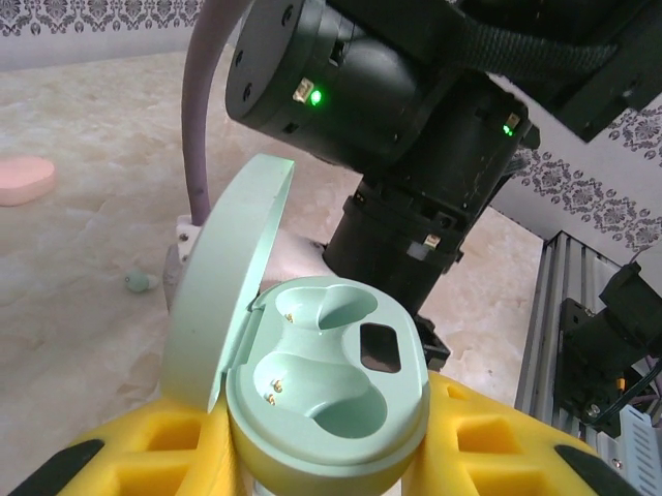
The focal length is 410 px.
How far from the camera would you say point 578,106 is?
13.7 centimetres

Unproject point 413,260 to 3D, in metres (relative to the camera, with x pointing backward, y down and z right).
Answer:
(-0.179, 0.004, 0.039)

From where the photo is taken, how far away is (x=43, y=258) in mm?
337

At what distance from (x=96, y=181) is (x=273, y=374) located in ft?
1.384

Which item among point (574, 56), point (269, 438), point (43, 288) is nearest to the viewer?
point (269, 438)

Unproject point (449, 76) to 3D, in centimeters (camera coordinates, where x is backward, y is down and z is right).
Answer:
(-14.6, -6.3, 4.5)

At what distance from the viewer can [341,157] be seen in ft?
0.504

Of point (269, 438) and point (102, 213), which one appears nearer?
point (269, 438)

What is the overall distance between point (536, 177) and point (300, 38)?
0.713 meters

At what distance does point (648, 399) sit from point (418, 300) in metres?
0.471

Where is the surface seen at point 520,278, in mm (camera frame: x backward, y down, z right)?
(-576, 39, 280)

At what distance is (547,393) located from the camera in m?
0.434

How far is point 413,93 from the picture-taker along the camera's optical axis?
140 millimetres

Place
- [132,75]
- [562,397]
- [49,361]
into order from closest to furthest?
[49,361], [562,397], [132,75]

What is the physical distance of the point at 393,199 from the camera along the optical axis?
174 millimetres

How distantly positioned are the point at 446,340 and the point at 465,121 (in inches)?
12.63

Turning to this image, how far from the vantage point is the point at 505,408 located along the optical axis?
0.073 meters

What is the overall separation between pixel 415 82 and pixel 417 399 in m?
0.108

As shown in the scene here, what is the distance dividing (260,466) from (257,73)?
117 mm

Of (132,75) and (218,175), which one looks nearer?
(218,175)

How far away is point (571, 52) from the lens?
126 millimetres

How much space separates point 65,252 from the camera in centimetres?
34.8
